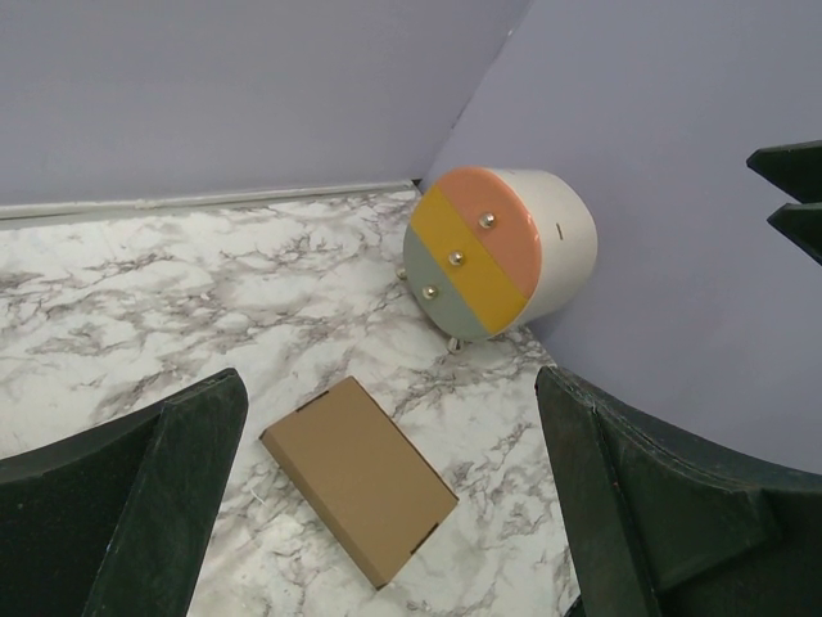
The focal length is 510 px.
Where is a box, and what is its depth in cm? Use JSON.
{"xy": [361, 474], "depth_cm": 55.2}
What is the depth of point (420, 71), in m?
0.806
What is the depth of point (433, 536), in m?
0.586
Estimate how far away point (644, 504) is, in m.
0.084
